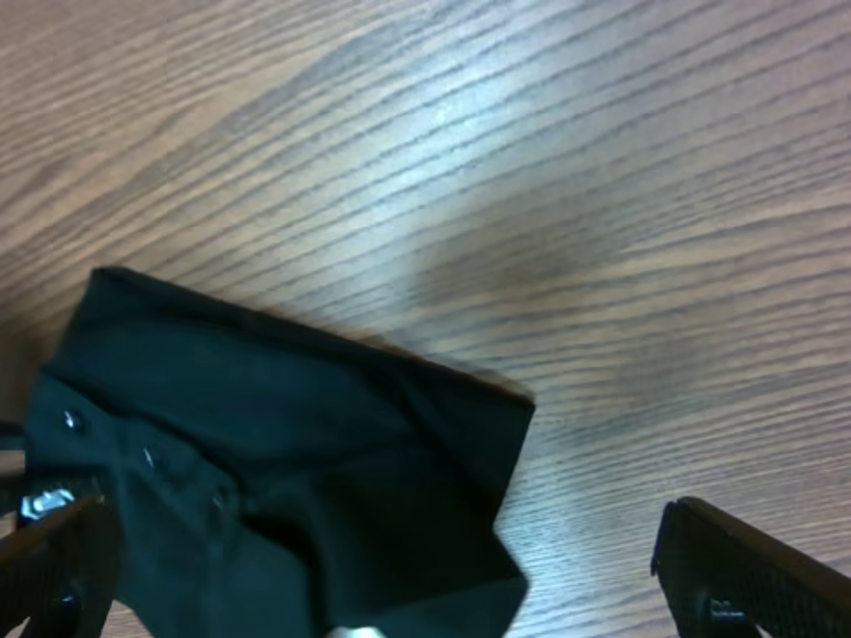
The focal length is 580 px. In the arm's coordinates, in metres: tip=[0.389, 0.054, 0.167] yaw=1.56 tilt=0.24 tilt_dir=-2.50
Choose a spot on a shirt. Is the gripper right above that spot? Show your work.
Shirt: at (286, 442)
Spot straight below the gripper: (446, 303)
Error right in the picture ≈ -0.076 m
Error up in the picture ≈ -0.072 m
Picture right, in the arm's axes = (cos(yaw), sin(yaw)) = (cos(1.56), sin(1.56)) = (0.011, 1.000)
Picture up, in the arm's axes = (-sin(yaw), cos(yaw)) = (-1.000, 0.011)
Move = error right × picture right + error up × picture up = -0.076 × (0.011, 1.000) + (-0.072) × (-1.000, 0.011) = (0.071, -0.077) m
New position = tip + move = (0.389, 0.054) + (0.071, -0.077) = (0.460, -0.023) m
Distance to move = √(0.071² + (-0.077)²) = 0.105 m
Lined up (within 0.02 m)? 0.105 ≥ 0.02, so no
